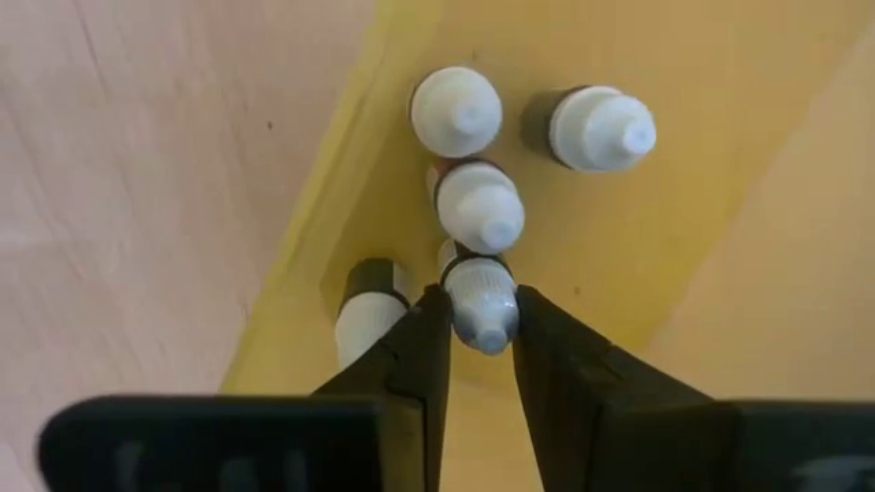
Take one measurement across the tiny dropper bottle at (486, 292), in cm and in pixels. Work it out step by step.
True size ≈ 1.5 cm
Opposite edges: (453, 302), (516, 284)
Size in pixels = √((516 − 453)² + (302 − 284)²) = 66 px
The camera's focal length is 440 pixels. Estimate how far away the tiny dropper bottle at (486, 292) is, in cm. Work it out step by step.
Distance = focal length × true size ÷ size in pixels = 440 × 1.5 ÷ 66 = 10.0 cm
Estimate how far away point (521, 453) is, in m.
0.157
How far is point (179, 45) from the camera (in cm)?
10.5
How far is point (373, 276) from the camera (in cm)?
11.6
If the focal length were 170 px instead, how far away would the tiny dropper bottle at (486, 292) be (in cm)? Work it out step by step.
Distance = focal length × true size ÷ size in pixels = 170 × 1.5 ÷ 66 = 3.9 cm
